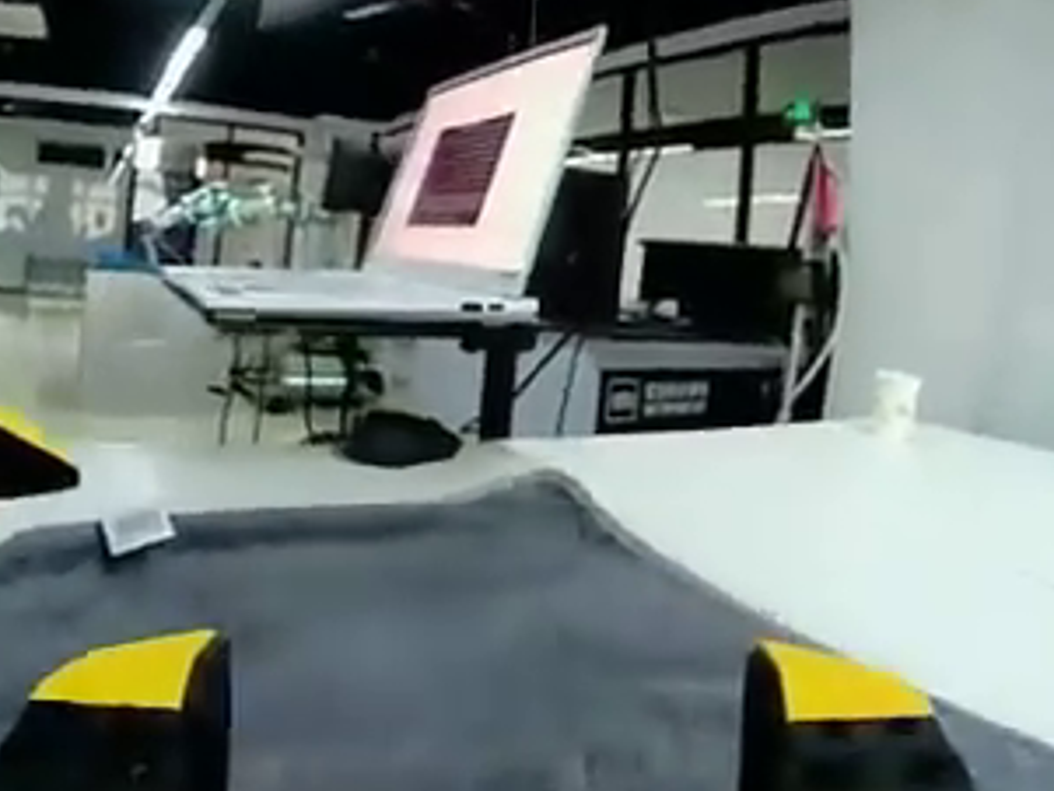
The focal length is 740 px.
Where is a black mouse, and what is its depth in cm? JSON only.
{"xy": [390, 439], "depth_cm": 55.5}
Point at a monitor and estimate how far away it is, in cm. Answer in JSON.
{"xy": [481, 166], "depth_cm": 68.6}
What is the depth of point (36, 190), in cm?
527.0
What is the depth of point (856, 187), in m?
2.499
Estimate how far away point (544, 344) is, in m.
2.359
